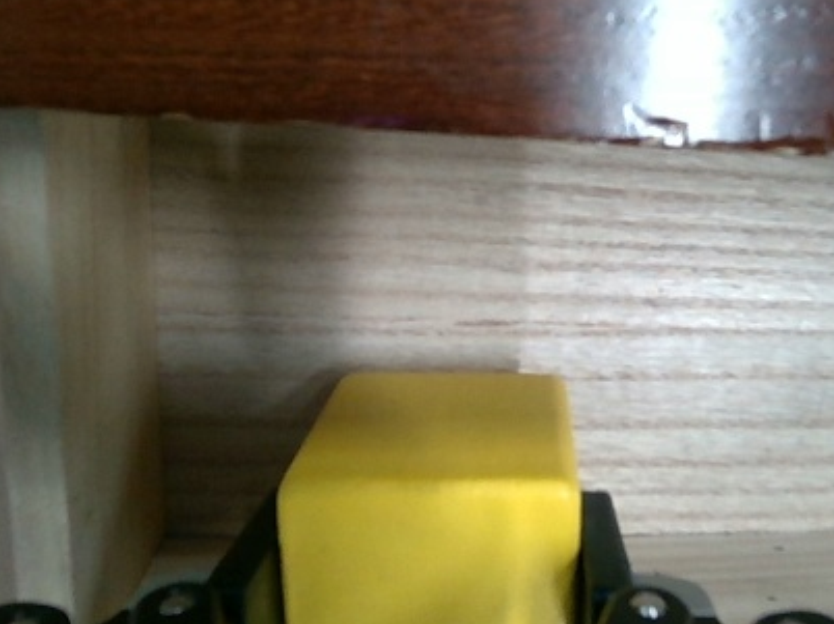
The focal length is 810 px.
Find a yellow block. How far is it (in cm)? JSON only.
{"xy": [430, 494], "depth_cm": 13.1}
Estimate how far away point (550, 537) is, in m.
0.131
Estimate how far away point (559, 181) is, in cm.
18.5
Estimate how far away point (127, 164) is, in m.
0.163
